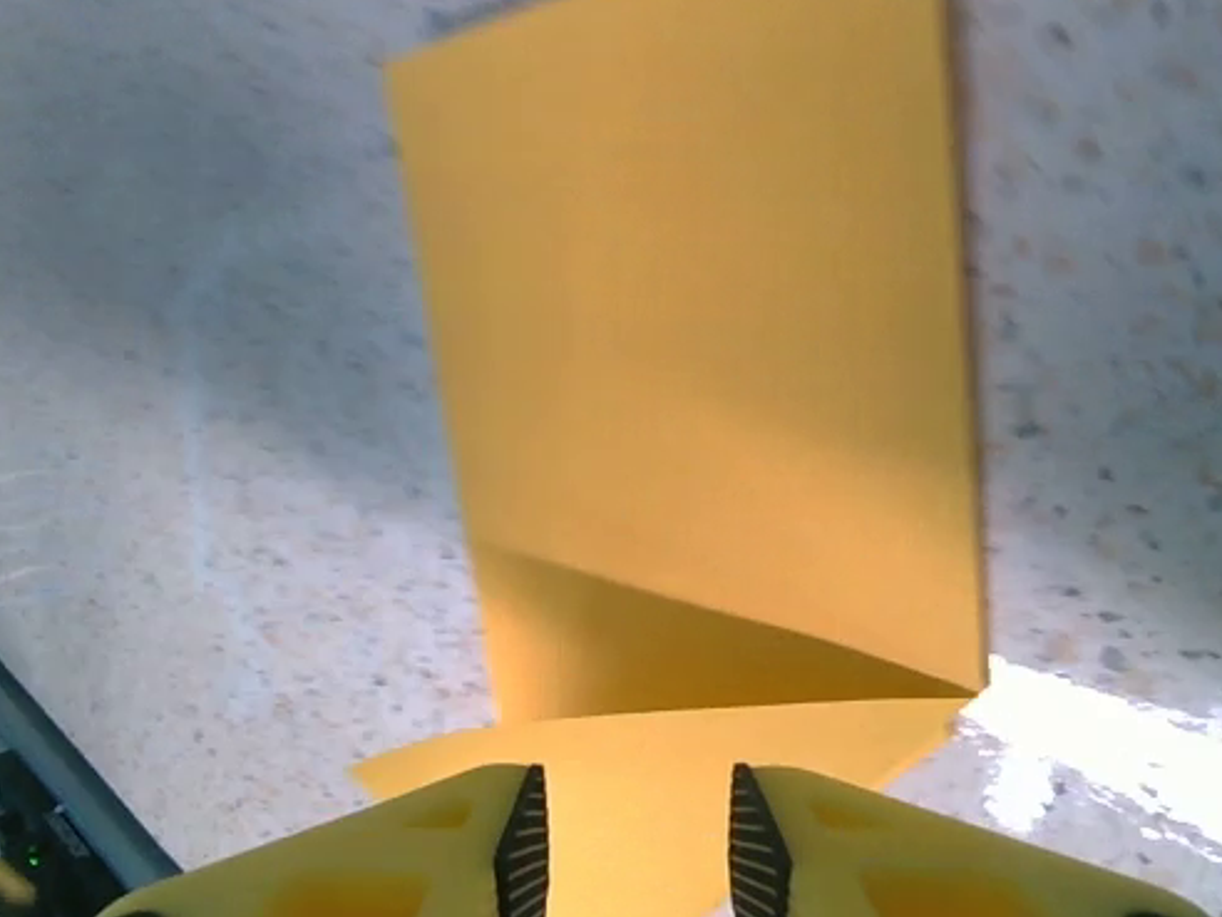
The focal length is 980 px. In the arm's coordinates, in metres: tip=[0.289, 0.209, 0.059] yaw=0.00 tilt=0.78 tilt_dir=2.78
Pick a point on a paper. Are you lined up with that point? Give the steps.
Paper: pixel (679, 167)
Where the gripper would land if it went straight down: (896, 648)
Offset right in the picture ≈ -0.036 m
Offset up in the picture ≈ 0.064 m
Picture right, in the arm's axes = (cos(yaw), sin(yaw)) = (cos(0.00), sin(0.00)) = (1.000, 0.000)
Picture up, in the arm's axes = (-sin(yaw), cos(yaw)) = (0.000, 1.000)
Move = offset right × picture right + offset up × picture up = -0.036 × (1.000, 0.000) + 0.064 × (0.000, 1.000) = (-0.036, 0.064) m
New position = tip + move = (0.289, 0.209) + (-0.036, 0.064) = (0.253, 0.273) m
Distance to move = √((-0.036)² + 0.064²) = 0.073 m
Lined up (within 0.02 m)? 0.073 ≥ 0.02, so no
